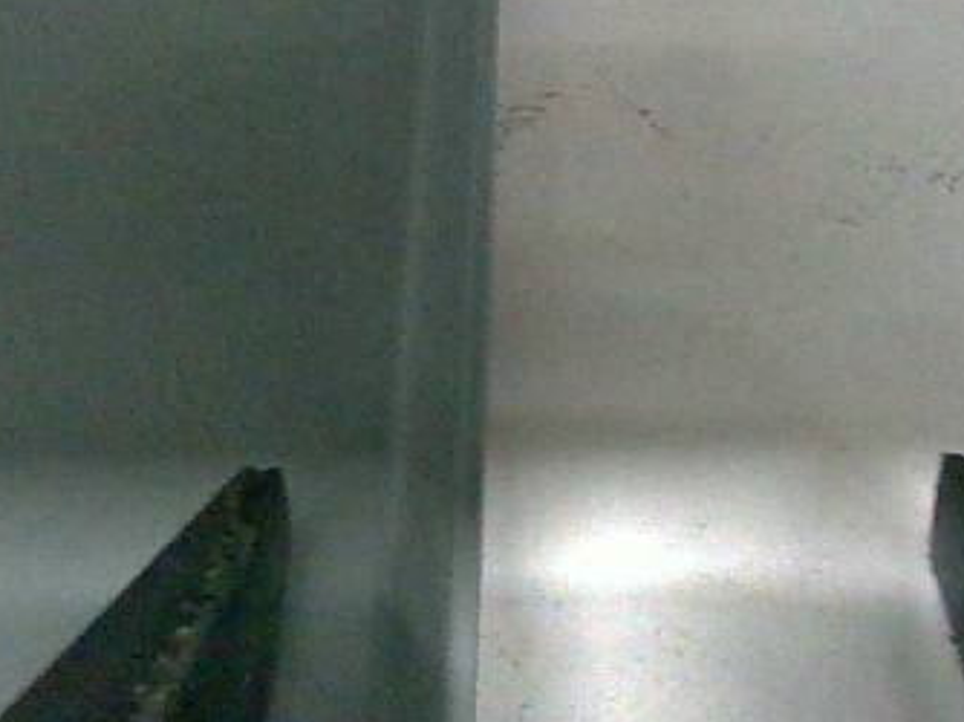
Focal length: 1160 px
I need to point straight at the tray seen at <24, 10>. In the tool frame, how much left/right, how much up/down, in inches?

Left 2.7in / up 1.0in.

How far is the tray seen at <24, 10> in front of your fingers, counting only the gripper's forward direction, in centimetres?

5.9cm.

